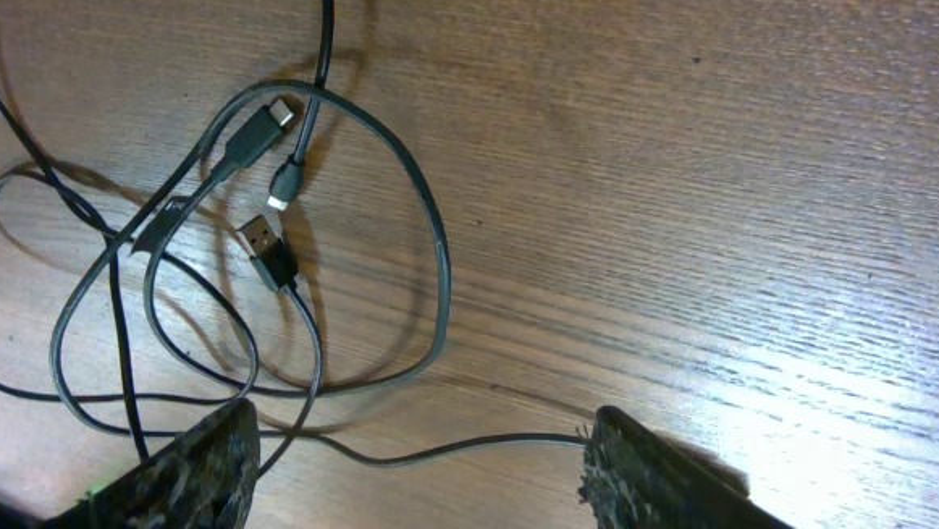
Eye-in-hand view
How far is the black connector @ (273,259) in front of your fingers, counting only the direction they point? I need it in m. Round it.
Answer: Around 0.12 m to go.
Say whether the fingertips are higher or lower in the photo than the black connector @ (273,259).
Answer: In the photo, the fingertips appear lower than the black connector @ (273,259).
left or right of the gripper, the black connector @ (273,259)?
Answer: Going by the photo, left.
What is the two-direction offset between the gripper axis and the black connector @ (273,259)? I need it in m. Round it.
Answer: It's 0.06 m left and 0.03 m down.
